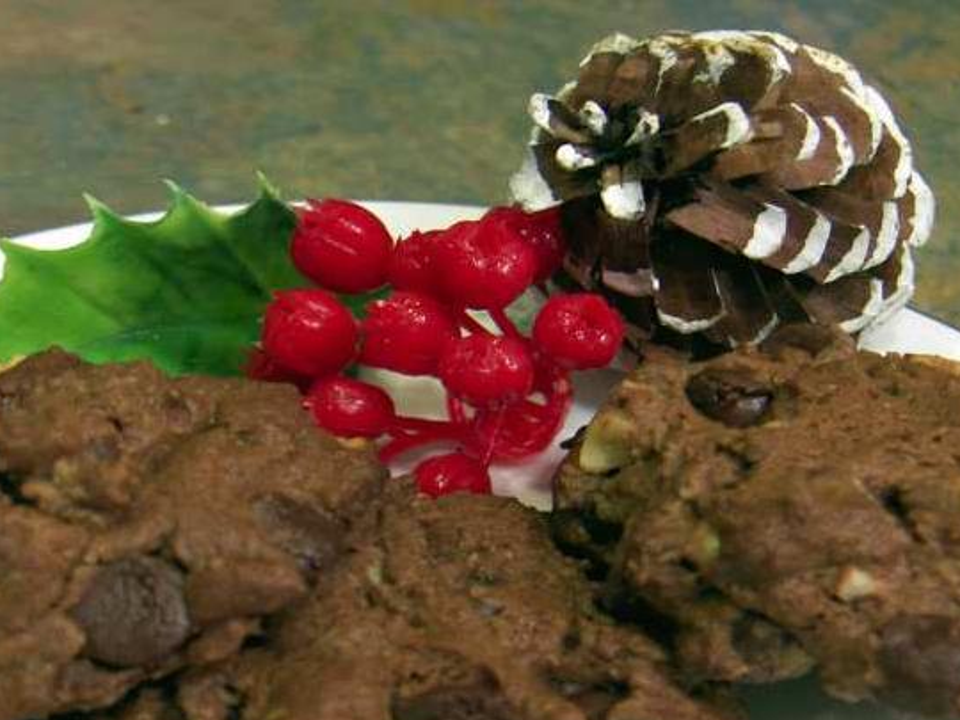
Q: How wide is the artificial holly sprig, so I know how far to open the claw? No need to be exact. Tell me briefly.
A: Roughly 0.04 metres.
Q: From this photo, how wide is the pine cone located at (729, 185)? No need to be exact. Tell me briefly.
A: Roughly 0.05 metres.
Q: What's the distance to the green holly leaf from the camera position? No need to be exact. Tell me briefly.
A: Depth: 0.30 metres.
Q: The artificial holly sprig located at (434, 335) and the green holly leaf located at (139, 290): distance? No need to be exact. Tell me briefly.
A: It's about 0.04 metres.
